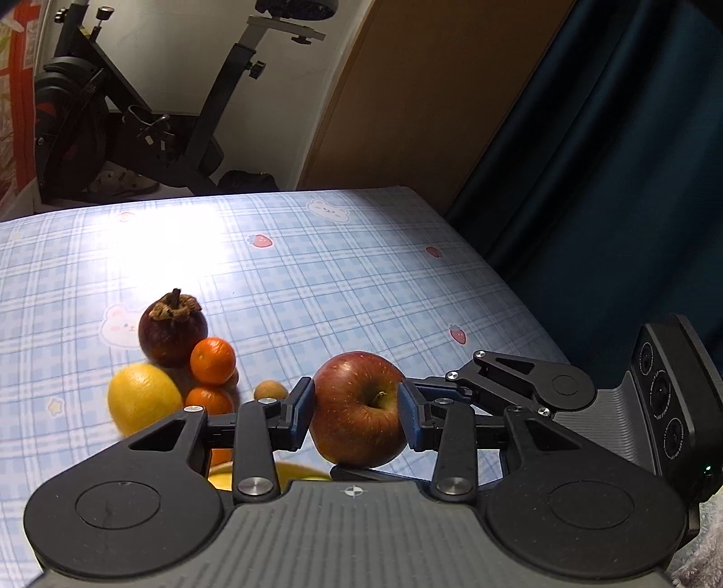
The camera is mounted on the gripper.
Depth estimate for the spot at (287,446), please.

0.097 m

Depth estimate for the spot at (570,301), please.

0.502 m

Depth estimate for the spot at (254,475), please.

0.065 m

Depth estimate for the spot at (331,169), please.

0.590 m

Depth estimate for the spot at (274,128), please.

1.039 m

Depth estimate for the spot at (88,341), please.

0.219 m

